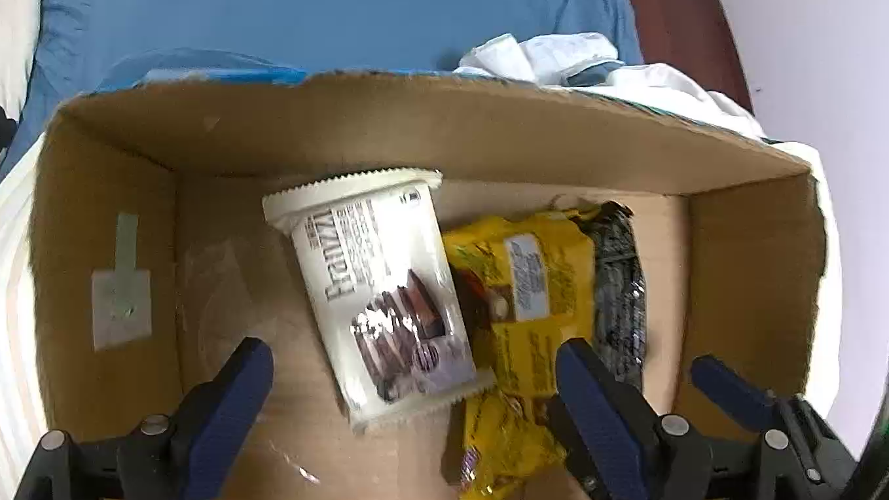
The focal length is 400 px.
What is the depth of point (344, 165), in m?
0.176
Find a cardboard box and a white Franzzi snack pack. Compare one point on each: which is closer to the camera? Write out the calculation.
Cardboard box: pixel (727, 218), depth ≈ 20.4 cm
White Franzzi snack pack: pixel (367, 241), depth ≈ 17.2 cm
Depths: 17.2 < 20.4
Closer to the camera: white Franzzi snack pack
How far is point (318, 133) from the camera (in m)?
0.136
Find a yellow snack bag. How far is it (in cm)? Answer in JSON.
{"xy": [505, 448], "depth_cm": 18.2}
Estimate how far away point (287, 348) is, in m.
0.188
